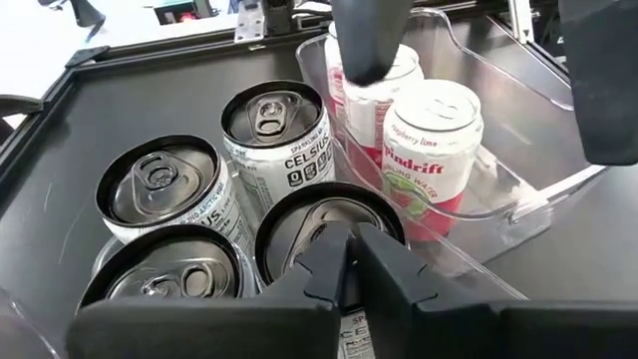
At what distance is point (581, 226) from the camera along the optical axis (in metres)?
0.267

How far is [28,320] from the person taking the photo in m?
0.264

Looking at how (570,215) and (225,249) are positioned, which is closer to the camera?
(225,249)

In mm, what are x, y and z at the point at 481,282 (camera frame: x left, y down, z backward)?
(-123, 77, -246)

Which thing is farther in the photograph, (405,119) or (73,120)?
(73,120)

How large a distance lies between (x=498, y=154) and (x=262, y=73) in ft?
1.060

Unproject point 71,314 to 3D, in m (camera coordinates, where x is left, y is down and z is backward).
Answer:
(0.207, 0.109, -0.264)

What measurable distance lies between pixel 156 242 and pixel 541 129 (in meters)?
0.379

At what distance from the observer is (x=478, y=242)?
0.879ft

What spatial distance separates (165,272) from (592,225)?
1.052 feet

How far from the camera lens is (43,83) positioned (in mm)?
486

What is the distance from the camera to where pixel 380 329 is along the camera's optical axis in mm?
80

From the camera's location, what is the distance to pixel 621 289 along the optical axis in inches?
9.18

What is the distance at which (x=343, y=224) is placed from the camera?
0.338ft

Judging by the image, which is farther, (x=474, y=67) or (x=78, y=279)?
(x=474, y=67)

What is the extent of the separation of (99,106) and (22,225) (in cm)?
19.5

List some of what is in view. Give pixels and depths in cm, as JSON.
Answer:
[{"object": "white can", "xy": [311, 221], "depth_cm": 12.2}]

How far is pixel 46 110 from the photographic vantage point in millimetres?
455
